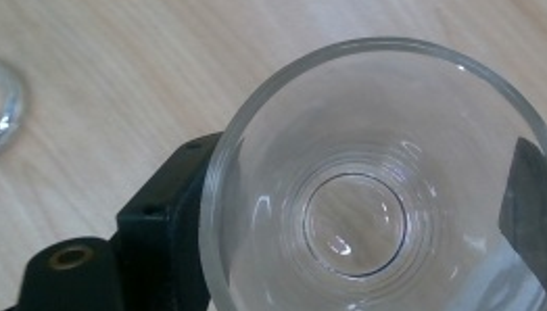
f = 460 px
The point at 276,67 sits 248 mm from the camera.
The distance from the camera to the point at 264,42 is 251 mm.
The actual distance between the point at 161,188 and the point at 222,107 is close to 169 mm.
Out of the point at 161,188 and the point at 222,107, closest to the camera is the point at 161,188.
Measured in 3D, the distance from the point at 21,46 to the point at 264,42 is 128 mm.
